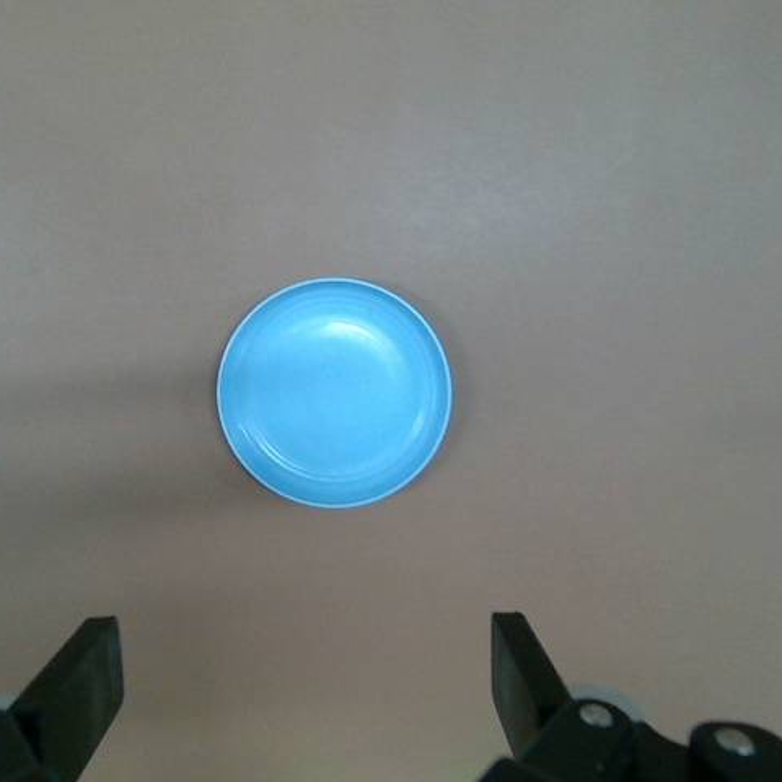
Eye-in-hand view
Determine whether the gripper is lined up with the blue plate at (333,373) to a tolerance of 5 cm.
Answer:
Yep
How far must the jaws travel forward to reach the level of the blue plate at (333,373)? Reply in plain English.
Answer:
Something like 38.9 cm.
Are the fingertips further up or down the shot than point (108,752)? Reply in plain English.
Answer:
The fingertips are further up in the shot.
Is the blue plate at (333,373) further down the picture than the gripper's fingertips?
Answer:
Nope.
